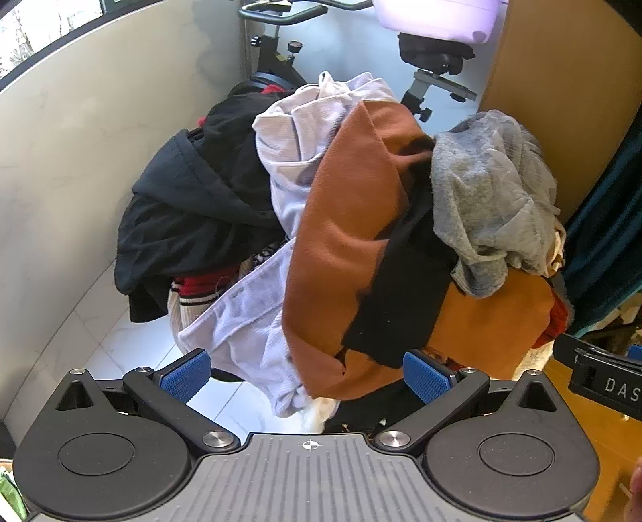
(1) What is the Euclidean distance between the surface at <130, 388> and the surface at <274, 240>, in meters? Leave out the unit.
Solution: 0.379
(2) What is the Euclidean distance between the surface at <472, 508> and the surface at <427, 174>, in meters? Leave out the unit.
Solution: 0.443
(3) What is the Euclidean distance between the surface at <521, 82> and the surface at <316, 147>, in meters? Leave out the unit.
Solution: 0.450
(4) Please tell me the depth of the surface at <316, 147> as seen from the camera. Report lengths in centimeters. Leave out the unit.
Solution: 42.9
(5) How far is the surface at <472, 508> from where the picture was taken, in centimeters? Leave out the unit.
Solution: 3.5
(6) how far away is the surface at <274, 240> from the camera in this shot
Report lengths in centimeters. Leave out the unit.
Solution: 44.7
